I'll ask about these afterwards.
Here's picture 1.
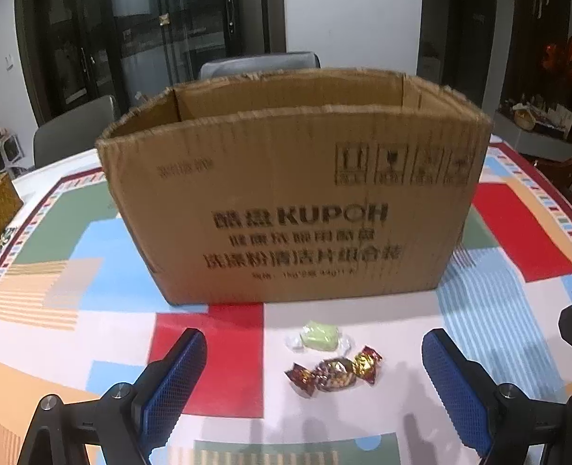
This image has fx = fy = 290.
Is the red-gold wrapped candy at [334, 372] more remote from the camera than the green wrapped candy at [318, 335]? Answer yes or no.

No

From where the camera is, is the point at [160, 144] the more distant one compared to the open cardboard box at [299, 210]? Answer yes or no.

No

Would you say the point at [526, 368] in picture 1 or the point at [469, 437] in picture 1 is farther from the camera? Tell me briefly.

The point at [526, 368] in picture 1, by depth.

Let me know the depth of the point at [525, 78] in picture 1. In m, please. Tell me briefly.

Maybe 1.496 m.

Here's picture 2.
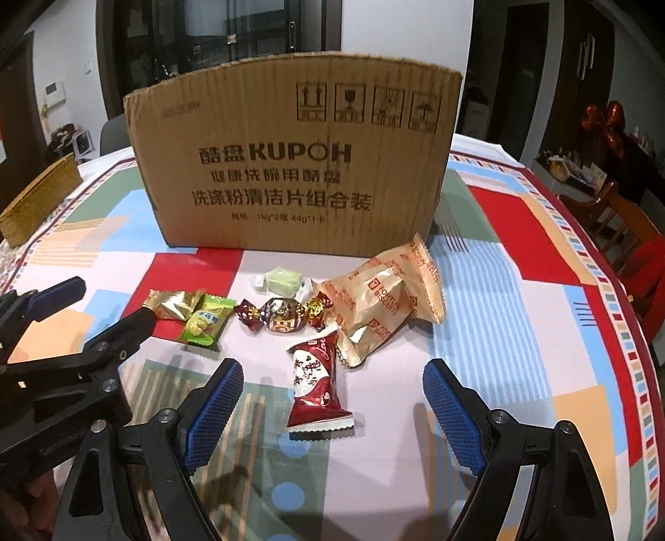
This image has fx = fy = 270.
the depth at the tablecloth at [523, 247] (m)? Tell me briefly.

Roughly 0.240 m.

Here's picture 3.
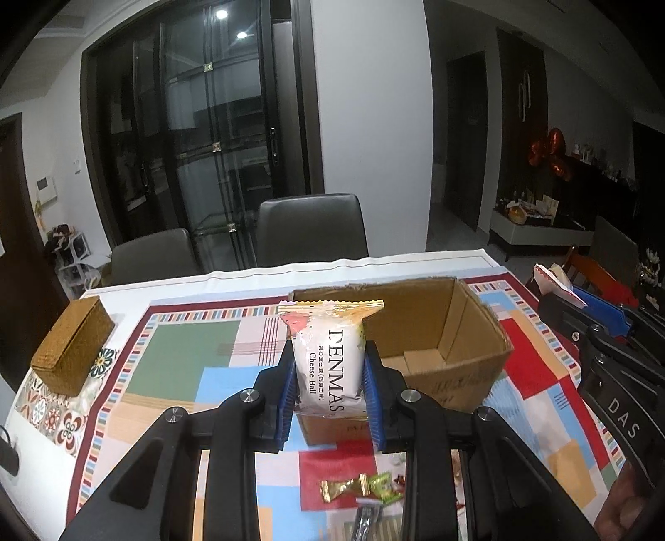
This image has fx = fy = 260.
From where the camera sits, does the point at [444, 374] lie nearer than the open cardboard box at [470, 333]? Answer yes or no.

Yes

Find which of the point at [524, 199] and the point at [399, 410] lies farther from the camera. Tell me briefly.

Farther: the point at [524, 199]

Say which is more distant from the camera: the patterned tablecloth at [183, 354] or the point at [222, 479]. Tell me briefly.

Probably the patterned tablecloth at [183, 354].

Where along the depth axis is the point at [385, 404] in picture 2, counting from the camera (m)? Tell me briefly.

Approximately 0.136 m.

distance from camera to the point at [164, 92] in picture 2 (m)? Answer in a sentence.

That's 0.121 m.

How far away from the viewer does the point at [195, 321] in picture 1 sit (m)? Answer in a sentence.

It's about 0.222 m away.

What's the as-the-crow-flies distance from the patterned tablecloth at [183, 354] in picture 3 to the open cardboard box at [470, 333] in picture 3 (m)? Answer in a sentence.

I'd say 0.497 m.

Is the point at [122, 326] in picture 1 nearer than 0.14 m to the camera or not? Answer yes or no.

No

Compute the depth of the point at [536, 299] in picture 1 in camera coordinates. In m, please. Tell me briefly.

Somewhere near 0.195 m.

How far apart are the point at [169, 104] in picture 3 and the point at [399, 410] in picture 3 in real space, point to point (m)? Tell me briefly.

Somewhere around 1.716 m.

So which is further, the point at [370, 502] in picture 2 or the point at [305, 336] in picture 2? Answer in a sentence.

That would be the point at [305, 336] in picture 2.

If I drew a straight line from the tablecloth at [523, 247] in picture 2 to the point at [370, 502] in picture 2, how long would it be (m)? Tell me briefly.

Approximately 0.280 m.

